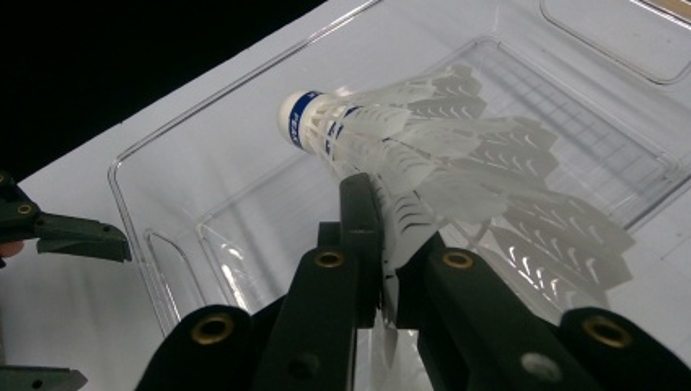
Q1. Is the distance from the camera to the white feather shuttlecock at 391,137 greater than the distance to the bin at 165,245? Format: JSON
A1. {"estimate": false}

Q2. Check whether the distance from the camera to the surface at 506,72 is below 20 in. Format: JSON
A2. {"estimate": true}

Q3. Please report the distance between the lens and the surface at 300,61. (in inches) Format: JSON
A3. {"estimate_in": 11.3}

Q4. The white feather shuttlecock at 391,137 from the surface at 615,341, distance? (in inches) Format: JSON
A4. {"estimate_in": 3.2}

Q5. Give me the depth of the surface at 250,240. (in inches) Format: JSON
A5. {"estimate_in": 8.8}

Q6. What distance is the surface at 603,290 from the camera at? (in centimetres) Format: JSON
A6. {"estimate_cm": 17.3}

